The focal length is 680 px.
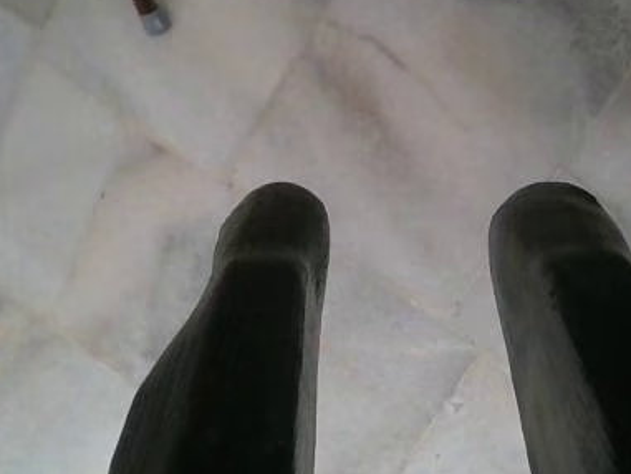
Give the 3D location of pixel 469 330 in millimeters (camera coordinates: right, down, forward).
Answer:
(150, 90, 664)

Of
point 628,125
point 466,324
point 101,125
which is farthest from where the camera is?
point 101,125

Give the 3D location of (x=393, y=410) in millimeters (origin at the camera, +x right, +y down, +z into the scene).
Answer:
(79, 173, 697)

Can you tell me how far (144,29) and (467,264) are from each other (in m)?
0.412

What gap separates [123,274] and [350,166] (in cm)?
28.2

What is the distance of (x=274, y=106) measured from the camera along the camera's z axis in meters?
0.691

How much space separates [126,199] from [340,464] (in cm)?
36.0

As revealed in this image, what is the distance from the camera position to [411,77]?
64.7cm

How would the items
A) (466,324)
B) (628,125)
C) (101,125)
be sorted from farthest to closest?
(101,125)
(466,324)
(628,125)

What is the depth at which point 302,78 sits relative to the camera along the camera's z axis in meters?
0.679

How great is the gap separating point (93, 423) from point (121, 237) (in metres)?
0.215

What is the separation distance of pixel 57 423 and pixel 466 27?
627mm

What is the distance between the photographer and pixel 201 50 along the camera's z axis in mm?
708

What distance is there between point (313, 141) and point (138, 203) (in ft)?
0.684

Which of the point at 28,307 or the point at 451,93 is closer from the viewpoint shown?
the point at 451,93

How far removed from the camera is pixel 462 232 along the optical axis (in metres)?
0.652

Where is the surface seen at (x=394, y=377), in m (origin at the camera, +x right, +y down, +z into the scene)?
(0.080, 0.139, 0.691)

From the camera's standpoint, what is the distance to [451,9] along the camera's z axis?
2.067 ft

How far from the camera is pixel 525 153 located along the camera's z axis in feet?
2.055

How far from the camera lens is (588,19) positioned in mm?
595

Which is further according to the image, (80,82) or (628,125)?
(80,82)

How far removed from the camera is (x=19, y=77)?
77.9cm

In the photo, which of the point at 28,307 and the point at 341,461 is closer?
the point at 341,461
